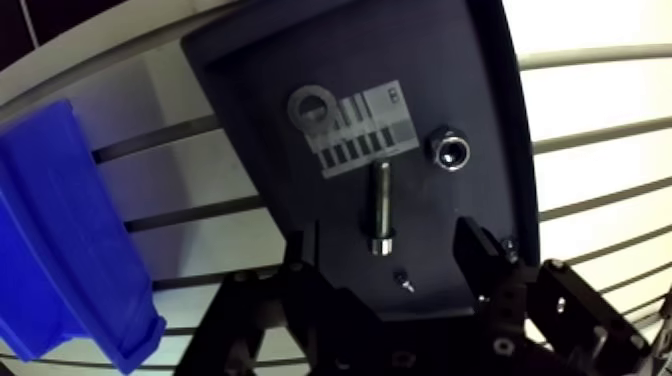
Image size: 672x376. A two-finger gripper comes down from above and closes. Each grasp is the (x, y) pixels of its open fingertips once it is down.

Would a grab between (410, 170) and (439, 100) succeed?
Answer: No

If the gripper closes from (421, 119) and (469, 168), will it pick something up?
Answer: Yes

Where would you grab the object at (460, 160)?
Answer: [[412, 170], [480, 120]]

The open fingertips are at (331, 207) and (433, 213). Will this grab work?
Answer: Yes

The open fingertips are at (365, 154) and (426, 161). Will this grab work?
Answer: No

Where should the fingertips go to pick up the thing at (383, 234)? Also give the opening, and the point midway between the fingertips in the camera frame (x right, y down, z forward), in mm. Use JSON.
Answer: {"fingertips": [[350, 203], [410, 204]], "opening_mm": 32, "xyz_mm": [31, 6, 197]}

